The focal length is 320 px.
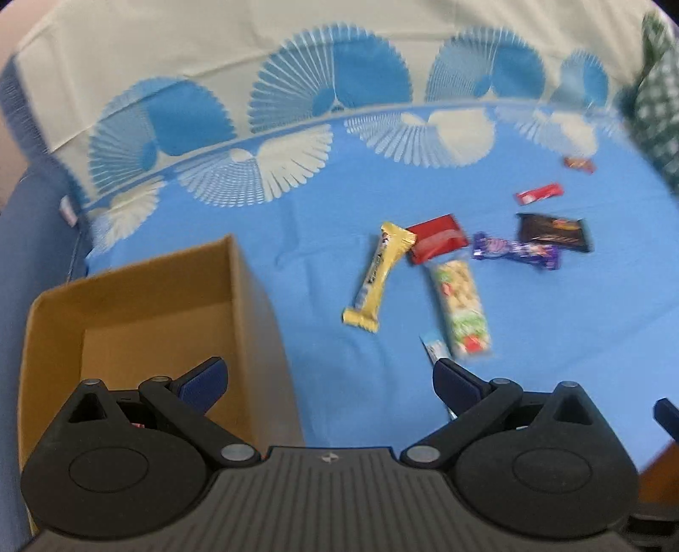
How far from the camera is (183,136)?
0.427 meters

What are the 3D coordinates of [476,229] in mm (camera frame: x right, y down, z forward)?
(187, -72, 377)

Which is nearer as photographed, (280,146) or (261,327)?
(261,327)

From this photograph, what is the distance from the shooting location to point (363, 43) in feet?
1.233

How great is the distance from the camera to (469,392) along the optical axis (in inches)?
3.98

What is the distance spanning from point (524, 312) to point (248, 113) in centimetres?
47.8

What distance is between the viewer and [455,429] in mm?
67

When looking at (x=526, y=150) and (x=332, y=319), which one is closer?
(x=332, y=319)

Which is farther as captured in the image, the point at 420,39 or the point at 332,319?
the point at 420,39

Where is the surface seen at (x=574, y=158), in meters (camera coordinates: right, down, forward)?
(0.446, -0.233, 0.422)

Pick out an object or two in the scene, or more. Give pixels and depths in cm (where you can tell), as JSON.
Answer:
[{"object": "clear cereal bar", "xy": [463, 308]}, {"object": "purple bar", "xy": [516, 251], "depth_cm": 33.8}, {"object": "yellow bar", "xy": [378, 276], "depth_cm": 32.9}, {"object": "open cardboard box", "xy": [140, 306], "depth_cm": 30.6}, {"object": "red pack", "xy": [437, 242], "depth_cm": 35.7}, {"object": "dark bar", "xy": [556, 232], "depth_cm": 34.8}]

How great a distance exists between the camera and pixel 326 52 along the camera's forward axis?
0.379 m

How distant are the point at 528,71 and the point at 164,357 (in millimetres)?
749

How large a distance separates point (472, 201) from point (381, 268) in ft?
0.613

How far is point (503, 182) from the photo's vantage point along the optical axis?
1.345 feet

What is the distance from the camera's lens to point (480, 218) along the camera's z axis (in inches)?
15.14

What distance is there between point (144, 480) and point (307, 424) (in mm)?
269

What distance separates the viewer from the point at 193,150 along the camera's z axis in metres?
0.450
